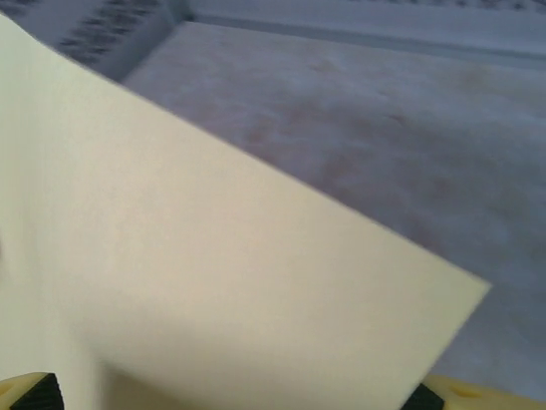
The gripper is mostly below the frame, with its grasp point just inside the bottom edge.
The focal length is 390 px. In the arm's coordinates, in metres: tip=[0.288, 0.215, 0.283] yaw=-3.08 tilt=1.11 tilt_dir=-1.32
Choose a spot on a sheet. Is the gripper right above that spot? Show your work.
Sheet: at (187, 270)
Where the gripper would land: (238, 398)
Error right in the image: about -0.006 m
Error up in the image: about 0.028 m
Image right, in the arm's axes = (cos(yaw), sin(yaw)) = (cos(-3.08), sin(-3.08)) = (-0.998, -0.062)
Image up, in the arm's axes = (-sin(yaw), cos(yaw)) = (0.062, -0.998)
Move = error right * image right + error up * image up = -0.006 * (-0.998, -0.062) + 0.028 * (0.062, -0.998) = (0.008, -0.028) m
Target = tip + move = (0.288, 0.215) + (0.008, -0.028) = (0.296, 0.187) m
Length of the move = sqrt(0.008^2 + (-0.028)^2) = 0.029 m
Lined up (within 0.02 m)? 0.029 >= 0.02, so no
